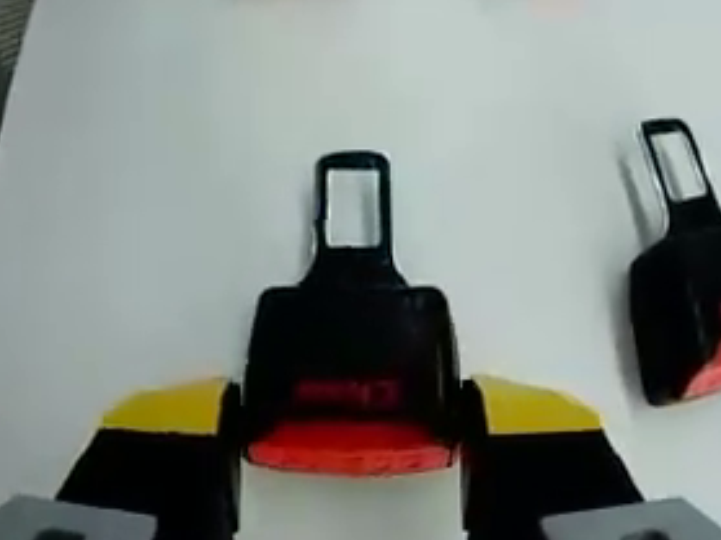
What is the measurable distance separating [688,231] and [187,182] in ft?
0.52

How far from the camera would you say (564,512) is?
0.07m

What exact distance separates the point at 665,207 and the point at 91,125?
201 millimetres

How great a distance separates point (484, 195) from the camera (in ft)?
0.55

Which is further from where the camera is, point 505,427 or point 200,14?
point 200,14

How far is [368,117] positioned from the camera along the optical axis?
0.578 feet

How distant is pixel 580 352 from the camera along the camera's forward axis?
0.493 feet

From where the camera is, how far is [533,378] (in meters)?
0.15

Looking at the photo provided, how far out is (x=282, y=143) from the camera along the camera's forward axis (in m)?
0.17

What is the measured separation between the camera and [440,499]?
0.454ft

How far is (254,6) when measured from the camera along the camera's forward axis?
0.19 metres

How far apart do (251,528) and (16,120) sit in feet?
0.55

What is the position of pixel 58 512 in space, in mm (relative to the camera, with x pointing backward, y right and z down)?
(-64, -41, 37)

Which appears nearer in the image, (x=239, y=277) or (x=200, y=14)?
(x=239, y=277)

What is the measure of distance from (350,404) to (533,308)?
0.209 feet

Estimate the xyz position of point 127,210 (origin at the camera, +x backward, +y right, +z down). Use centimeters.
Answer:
(-16.5, -7.5, -1.7)

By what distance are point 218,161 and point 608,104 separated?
5.48 inches

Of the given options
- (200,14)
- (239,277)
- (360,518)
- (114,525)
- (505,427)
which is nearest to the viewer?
(114,525)

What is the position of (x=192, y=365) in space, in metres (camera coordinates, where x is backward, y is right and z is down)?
(-0.150, -0.047, 0.029)

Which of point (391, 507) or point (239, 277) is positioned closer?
point (391, 507)

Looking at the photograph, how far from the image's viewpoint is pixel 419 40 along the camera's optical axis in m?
0.19

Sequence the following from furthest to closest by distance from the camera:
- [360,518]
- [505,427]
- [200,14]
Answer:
[200,14] → [360,518] → [505,427]

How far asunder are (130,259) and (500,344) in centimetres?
11.3
